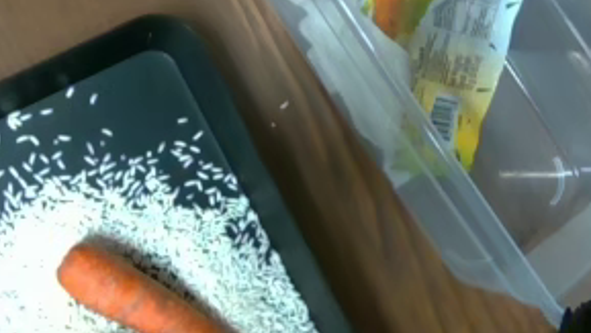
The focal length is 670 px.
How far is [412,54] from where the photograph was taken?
15.33 inches

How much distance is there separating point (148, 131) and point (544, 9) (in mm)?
238

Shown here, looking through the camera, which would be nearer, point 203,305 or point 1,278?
point 1,278

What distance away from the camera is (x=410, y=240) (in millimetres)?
415

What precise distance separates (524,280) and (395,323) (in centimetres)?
10.0

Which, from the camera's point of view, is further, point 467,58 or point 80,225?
point 467,58

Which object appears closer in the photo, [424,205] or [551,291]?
[551,291]

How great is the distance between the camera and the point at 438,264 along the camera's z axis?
41.9 cm

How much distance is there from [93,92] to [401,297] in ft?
0.713

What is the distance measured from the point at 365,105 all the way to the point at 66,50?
0.565 ft

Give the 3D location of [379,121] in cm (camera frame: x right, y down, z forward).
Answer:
(4.6, -2.6, 37.9)

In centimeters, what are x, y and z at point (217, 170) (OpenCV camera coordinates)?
(-4.5, 0.2, 38.0)

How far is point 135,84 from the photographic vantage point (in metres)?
0.370

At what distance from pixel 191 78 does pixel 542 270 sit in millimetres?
223

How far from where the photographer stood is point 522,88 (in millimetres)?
439

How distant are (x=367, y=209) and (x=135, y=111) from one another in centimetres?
14.9

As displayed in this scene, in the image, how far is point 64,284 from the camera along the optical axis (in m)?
0.335

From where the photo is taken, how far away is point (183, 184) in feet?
1.226

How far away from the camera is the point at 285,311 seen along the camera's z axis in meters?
0.385

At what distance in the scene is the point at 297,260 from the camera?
1.265 feet

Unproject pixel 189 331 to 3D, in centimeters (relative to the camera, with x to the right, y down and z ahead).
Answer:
(-5.6, 8.5, 34.9)

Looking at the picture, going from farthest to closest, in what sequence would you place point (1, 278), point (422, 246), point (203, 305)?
point (422, 246) > point (203, 305) > point (1, 278)

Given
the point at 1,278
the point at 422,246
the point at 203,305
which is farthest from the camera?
the point at 422,246
